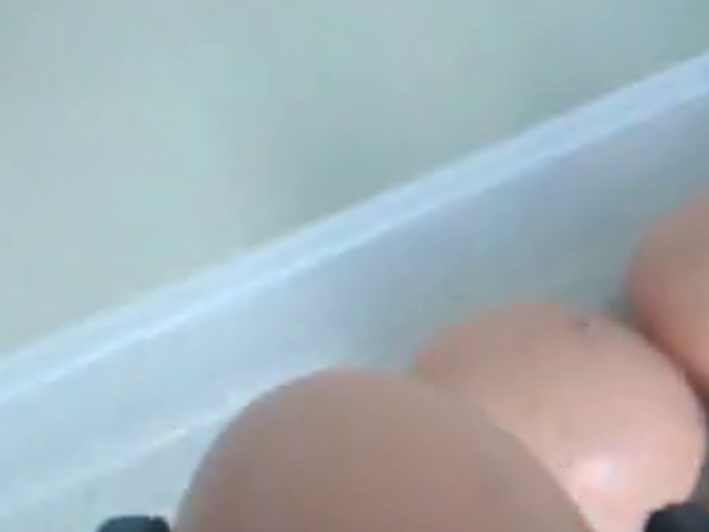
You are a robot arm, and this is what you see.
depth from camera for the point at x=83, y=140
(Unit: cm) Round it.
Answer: About 27 centimeters
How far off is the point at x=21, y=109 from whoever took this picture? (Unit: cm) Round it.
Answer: About 28 centimeters
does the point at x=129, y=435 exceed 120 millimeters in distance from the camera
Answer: Yes
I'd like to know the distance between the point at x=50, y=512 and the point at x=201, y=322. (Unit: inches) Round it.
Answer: About 2 inches
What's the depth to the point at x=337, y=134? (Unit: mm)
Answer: About 278 millimeters
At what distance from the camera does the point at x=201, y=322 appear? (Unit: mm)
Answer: About 264 millimeters
